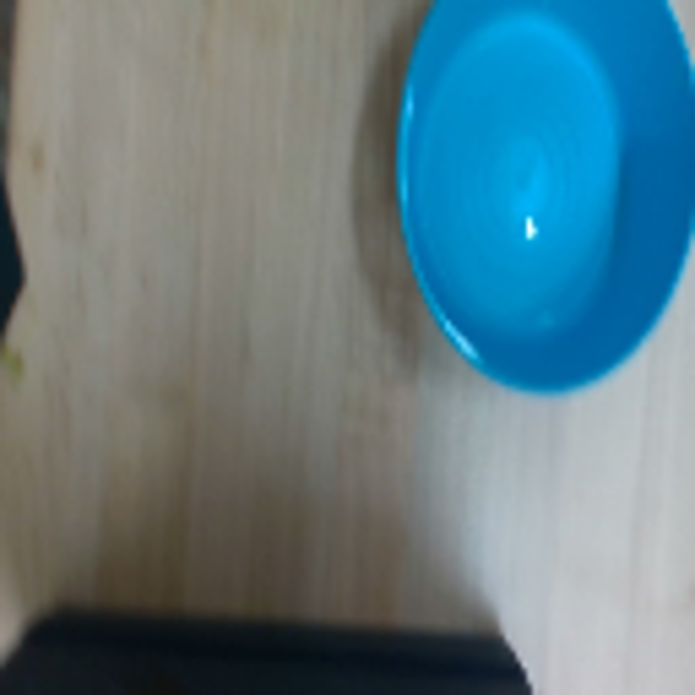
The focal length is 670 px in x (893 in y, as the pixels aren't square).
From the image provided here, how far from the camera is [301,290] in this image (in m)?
0.301

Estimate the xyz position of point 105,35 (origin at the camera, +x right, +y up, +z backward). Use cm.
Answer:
(-10.8, 10.3, -30.0)

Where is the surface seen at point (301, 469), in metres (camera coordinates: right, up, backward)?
(-0.021, -0.042, -0.305)

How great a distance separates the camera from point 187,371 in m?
0.301

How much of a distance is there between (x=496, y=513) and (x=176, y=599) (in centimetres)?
14.7

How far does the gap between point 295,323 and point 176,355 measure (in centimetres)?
5.4

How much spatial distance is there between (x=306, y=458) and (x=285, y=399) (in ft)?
0.075

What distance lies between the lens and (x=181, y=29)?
0.300 m

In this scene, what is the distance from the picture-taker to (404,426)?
0.304 metres

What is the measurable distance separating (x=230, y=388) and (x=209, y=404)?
1.1cm

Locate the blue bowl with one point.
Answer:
(545,192)

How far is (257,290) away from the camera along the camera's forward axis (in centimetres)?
30.0

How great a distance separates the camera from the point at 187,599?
0.304 m

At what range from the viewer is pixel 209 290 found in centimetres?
30.0

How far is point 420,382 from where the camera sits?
0.304 metres
